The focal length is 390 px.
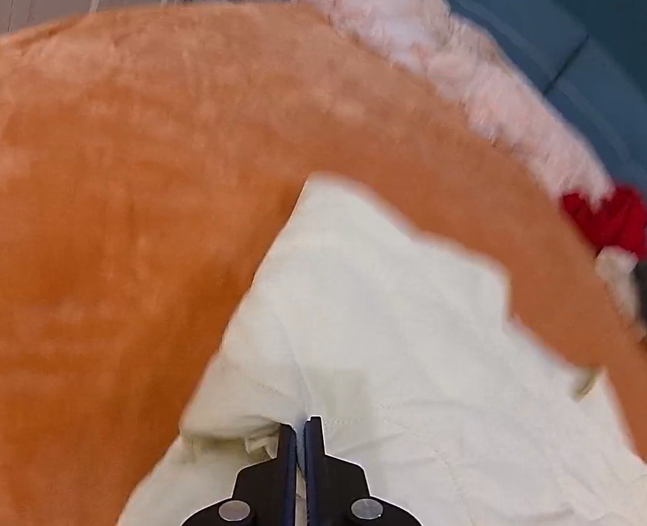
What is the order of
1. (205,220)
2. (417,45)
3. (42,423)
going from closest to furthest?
(42,423), (205,220), (417,45)

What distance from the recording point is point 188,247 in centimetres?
22.2

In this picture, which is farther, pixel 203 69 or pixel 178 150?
pixel 203 69

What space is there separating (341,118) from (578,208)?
0.925m

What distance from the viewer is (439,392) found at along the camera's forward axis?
0.703 feet

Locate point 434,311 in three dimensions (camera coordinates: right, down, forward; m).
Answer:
(0.073, 0.030, 0.253)

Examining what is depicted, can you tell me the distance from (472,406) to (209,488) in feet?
0.567

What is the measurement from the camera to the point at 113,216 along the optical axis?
0.209 meters

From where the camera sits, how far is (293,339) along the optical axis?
175 mm

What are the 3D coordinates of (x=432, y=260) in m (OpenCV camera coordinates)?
(0.080, -0.004, 0.286)

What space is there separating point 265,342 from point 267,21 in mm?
810

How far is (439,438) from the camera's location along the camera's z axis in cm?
19.4

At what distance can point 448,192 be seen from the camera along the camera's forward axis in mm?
520

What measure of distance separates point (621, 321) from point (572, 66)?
3.573 ft

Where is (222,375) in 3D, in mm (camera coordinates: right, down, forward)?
(-40, 44, 148)

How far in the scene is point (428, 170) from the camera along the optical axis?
533mm

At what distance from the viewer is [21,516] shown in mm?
92

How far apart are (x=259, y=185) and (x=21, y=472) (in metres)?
0.248

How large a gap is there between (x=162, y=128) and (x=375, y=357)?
0.795 feet

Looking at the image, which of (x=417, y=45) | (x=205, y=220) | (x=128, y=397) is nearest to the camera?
(x=128, y=397)

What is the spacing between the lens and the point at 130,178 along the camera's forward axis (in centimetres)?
23.6

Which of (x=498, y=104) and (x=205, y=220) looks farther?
(x=498, y=104)

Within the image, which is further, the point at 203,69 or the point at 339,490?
the point at 203,69
